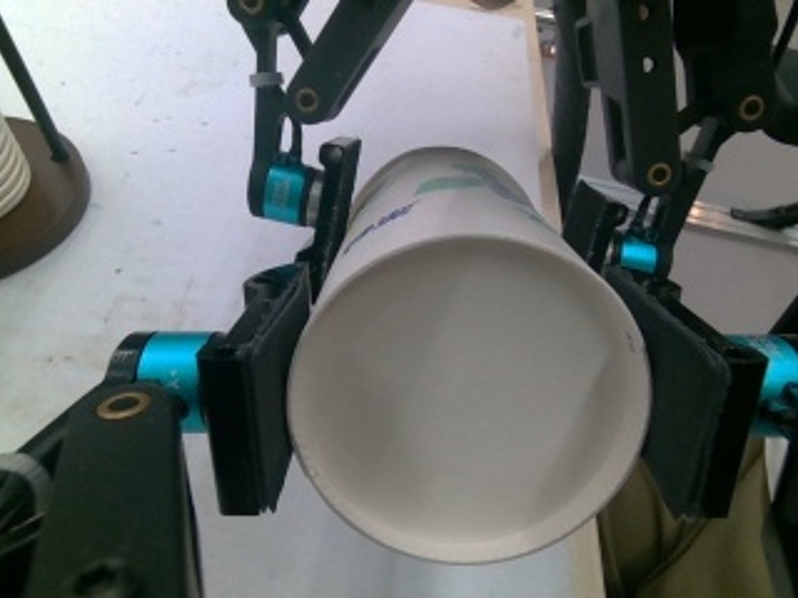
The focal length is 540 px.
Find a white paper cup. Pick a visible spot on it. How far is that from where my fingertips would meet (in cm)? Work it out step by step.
Where the fingertips would meet: pixel (456, 329), depth ≈ 11.2 cm
White paper cup: pixel (470, 374), depth ≈ 8.0 cm
Ahead = object depth − fingertip depth = 8.0 − 11.2 = -3.2 cm
Right of the fingertips ≈ -0.1 cm
Down from the fingertips ≈ 0.5 cm
Distance = √(ahead² + right² + down²) = √((-3.2)² + (-0.1)² + 0.5²) = 3.2 cm
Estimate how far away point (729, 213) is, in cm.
123.0
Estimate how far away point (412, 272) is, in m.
0.075
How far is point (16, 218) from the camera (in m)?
0.237
